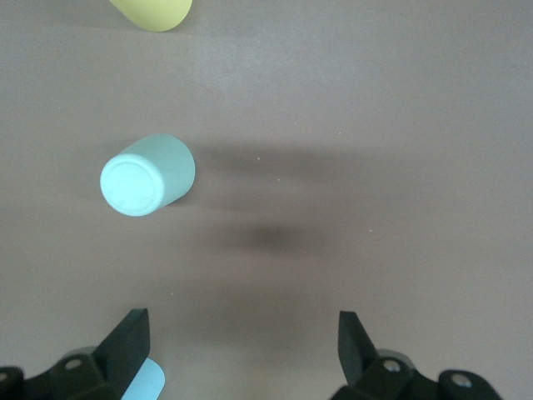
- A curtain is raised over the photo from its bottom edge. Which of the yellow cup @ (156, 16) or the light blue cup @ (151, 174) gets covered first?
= the light blue cup
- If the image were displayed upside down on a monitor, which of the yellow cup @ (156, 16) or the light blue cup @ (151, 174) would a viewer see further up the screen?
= the light blue cup
